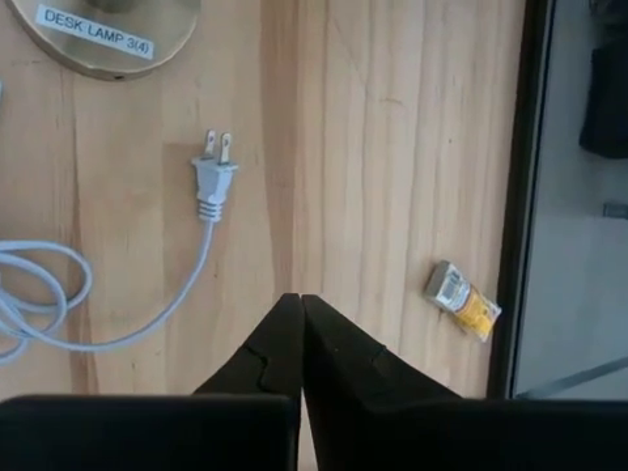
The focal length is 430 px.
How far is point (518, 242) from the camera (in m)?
0.415
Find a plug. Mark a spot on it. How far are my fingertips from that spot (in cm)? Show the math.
Where the fingertips would meet: pixel (307, 310), depth ≈ 10.9 cm
Plug: pixel (215, 168), depth ≈ 24.9 cm
Ahead = object depth - fingertip depth = 24.9 - 10.9 = 14.0 cm
Right of the fingertips ≈ -4.0 cm
Down from the fingertips ≈ -5.9 cm
Straight-line distance = √(ahead² + right² + down²) = √(14.0² + (-4.0)² + (-5.9)²) = 15.7 cm
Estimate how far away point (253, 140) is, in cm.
27.5
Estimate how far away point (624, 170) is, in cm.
219.3
